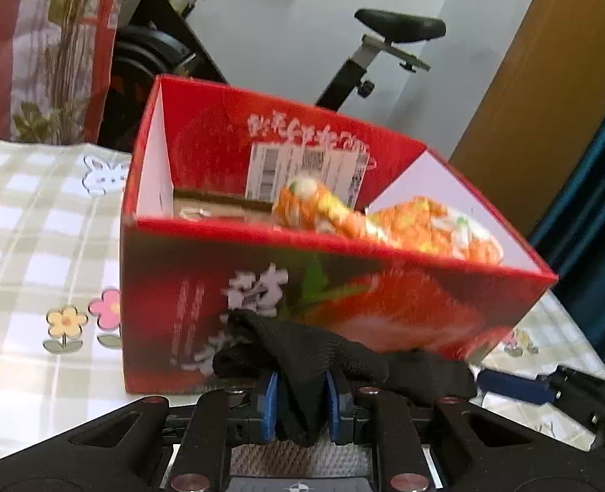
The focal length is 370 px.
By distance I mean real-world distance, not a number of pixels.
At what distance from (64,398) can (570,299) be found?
3.329 feet

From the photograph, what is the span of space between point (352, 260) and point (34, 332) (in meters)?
0.214

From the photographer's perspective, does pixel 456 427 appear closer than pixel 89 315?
Yes

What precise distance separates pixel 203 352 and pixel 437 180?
31.4cm

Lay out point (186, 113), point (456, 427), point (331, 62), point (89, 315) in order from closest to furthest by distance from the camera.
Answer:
point (456, 427), point (89, 315), point (186, 113), point (331, 62)

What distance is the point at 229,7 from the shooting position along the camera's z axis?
105.7 cm

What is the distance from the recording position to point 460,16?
95.2 centimetres

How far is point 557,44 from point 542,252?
55.2 cm

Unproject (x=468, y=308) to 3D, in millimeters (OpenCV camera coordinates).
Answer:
(113, 40, 233)

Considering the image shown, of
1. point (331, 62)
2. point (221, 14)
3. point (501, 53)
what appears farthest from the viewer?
point (331, 62)

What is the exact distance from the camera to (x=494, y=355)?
0.356 metres

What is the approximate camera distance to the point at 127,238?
13.2cm

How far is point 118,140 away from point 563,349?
46.93 inches

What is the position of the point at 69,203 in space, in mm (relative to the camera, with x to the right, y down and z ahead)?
(-227, -47, 313)

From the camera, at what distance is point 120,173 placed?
386 millimetres

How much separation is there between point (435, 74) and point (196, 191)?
100.3cm

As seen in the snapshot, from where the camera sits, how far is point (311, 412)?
120 millimetres

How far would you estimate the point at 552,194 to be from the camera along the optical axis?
79.6 centimetres

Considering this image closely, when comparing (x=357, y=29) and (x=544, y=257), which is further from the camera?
(x=357, y=29)

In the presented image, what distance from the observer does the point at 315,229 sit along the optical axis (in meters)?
0.216

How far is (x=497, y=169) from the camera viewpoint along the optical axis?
775mm

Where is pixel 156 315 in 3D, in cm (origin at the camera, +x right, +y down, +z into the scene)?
(-6.8, 3.1, 16.1)

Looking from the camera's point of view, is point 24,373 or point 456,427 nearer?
point 456,427
